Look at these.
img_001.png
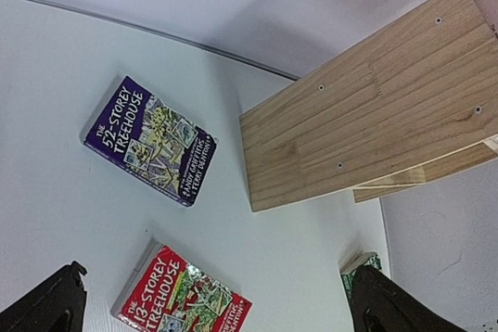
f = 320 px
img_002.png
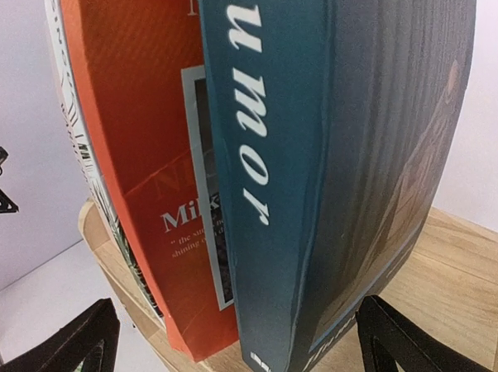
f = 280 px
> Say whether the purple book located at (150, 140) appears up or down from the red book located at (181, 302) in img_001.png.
up
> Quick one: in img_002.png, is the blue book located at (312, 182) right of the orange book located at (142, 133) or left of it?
right
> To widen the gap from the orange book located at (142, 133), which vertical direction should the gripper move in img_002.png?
down
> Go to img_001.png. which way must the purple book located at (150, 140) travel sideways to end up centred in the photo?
right
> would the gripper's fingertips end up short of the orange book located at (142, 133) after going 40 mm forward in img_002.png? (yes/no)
no
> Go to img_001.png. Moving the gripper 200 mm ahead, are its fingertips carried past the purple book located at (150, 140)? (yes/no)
no
